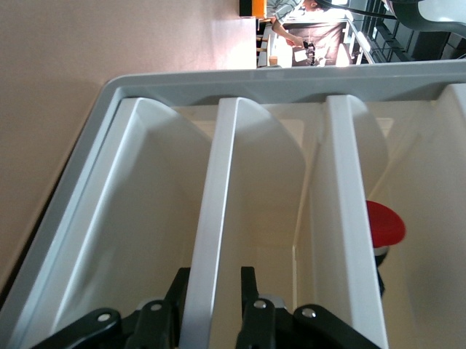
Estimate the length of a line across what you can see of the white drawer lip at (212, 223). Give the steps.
True size ≈ 1.2 cm
Edges: (199, 221), (223, 225)
Apparent size = √((223 − 199)² + (225 − 221)²) = 24 px
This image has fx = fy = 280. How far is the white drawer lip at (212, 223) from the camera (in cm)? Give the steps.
Depth = focal length × true size ÷ apparent size = 280 × 1.2 ÷ 24 = 14.0 cm
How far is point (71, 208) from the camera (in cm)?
14.5
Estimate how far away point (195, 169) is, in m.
0.235
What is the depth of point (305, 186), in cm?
22.3
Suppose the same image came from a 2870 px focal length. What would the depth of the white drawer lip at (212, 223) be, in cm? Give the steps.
Depth = focal length × true size ÷ apparent size = 2870 × 1.2 ÷ 24 = 143.5 cm
